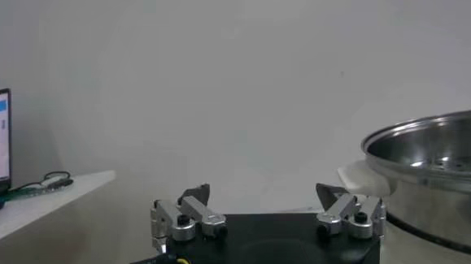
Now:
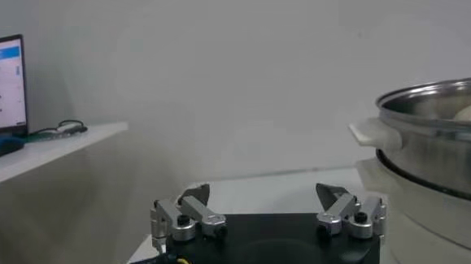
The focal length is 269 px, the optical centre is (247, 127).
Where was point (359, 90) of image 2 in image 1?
[347, 126]
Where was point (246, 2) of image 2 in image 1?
[230, 47]
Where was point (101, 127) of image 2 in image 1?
[88, 177]
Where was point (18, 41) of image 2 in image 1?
[5, 95]
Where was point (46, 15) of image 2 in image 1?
[35, 69]
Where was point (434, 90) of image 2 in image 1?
[418, 127]
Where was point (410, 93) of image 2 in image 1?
[395, 130]
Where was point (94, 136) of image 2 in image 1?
[80, 189]
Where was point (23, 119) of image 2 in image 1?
[6, 174]
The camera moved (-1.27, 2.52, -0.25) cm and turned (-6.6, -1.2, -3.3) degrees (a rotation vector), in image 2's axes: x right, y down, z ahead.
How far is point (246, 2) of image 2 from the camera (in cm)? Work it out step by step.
In image 1: (230, 47)
Lens distortion: small
With the camera's turn undone = (230, 47) rotated by (6.6, 1.2, 3.3) degrees = (241, 11)
Parallax in y = 11 - 2 = 9 px, too small to triangulate
Depth ≈ 63.4 cm
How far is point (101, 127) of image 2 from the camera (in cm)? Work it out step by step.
In image 1: (88, 177)
Lens distortion: small
With the camera's turn undone = (88, 177) rotated by (6.6, 1.2, 3.3) degrees = (96, 136)
Parallax in y = 136 - 127 = 9 px, too small to triangulate
Depth ≈ 62.0 cm
